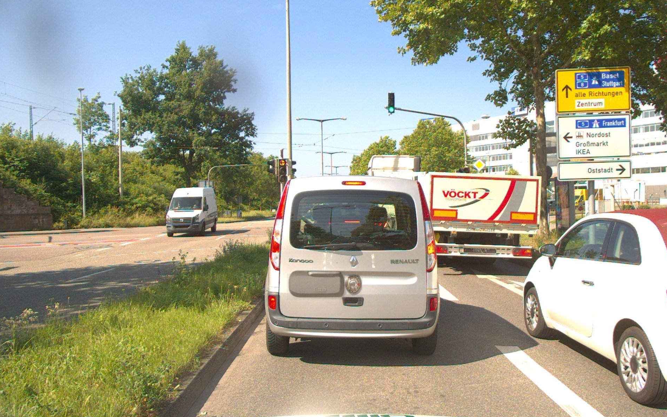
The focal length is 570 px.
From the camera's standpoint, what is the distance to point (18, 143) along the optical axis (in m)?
46.4

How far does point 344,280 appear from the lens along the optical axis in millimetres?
5438

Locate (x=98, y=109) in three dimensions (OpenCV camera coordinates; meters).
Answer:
(-23.05, -9.30, 55.77)

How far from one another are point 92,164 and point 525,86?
39302mm

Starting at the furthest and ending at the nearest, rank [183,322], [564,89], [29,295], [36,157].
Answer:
[36,157]
[564,89]
[29,295]
[183,322]

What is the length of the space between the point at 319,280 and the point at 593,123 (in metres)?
12.6

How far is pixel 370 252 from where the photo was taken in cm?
529

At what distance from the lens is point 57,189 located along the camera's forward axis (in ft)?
146

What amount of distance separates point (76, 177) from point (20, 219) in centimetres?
679

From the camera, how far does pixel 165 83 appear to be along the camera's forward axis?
7047 centimetres

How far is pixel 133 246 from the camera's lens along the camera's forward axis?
25317mm

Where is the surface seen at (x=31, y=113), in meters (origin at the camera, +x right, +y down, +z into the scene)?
(-39.02, -11.76, 73.36)

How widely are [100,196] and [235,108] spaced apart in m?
30.4

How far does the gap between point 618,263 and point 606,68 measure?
39.5 ft

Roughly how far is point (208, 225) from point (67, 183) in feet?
62.3

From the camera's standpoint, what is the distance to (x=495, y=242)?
14214 mm

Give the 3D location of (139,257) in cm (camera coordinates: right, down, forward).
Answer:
(-661, 157, 1931)

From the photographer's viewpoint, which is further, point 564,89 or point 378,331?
point 564,89

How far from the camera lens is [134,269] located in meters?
14.8

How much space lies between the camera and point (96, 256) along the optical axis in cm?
2022

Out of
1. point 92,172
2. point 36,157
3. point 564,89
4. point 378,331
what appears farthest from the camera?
point 92,172

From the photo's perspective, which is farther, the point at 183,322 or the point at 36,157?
the point at 36,157

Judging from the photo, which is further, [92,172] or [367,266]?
[92,172]
